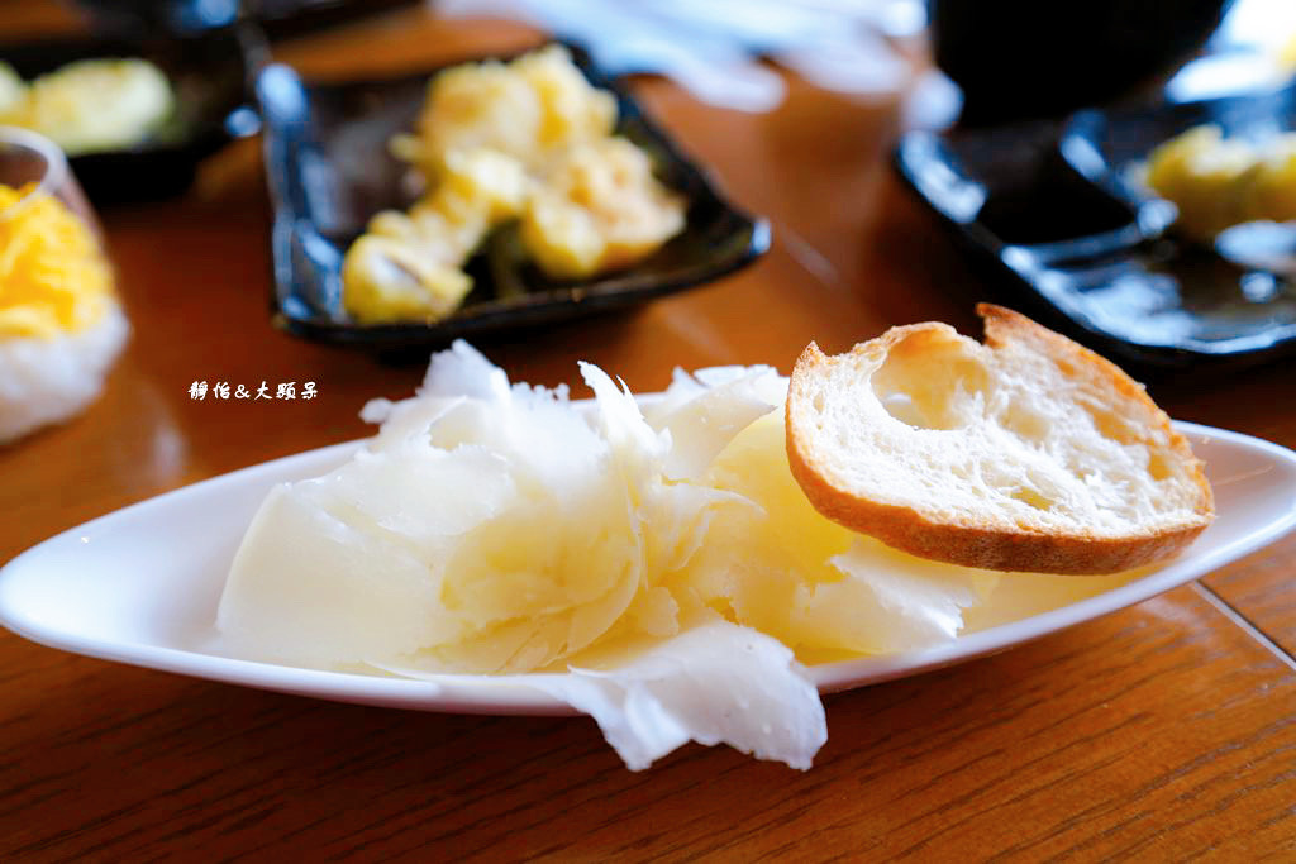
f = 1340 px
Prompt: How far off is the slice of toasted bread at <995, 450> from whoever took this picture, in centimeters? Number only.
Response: 22.8

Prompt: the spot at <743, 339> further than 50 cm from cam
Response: no

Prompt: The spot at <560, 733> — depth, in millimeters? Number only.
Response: 228

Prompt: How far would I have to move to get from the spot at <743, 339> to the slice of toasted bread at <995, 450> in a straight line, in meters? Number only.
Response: 0.111

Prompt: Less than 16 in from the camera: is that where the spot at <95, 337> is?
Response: yes

